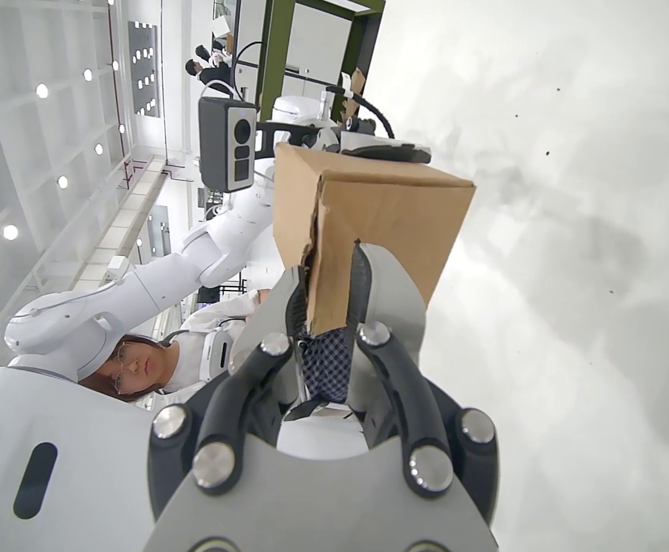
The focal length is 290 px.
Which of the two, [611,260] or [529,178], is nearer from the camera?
[611,260]

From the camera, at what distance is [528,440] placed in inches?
10.35

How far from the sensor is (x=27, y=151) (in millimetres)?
3419

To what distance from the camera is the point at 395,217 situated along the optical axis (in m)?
0.14

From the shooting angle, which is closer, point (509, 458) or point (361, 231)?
point (361, 231)

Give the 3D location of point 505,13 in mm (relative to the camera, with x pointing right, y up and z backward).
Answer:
(173, 265, -259)

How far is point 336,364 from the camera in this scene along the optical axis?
31.06 inches

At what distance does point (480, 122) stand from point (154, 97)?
23.377 feet

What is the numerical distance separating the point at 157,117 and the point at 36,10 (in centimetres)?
243.9

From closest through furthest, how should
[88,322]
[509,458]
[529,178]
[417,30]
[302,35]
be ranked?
1. [529,178]
2. [509,458]
3. [417,30]
4. [88,322]
5. [302,35]

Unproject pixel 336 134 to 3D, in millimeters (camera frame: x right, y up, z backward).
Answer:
(0, 121, -237)

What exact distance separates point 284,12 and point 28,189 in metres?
4.90

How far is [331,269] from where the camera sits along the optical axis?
0.14 meters

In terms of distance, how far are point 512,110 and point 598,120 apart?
8.6 centimetres

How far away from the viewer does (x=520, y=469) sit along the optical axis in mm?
270

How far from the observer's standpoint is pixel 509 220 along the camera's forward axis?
10.86 inches

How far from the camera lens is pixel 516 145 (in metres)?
0.26

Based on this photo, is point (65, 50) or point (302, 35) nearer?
point (302, 35)

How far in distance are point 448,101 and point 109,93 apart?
7098mm

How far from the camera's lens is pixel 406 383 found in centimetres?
7.2

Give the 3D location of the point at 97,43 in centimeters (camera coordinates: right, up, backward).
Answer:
(-410.8, 400.5, -438.8)

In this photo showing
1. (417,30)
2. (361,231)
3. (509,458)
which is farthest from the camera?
(417,30)

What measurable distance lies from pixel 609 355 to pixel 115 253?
5.97m
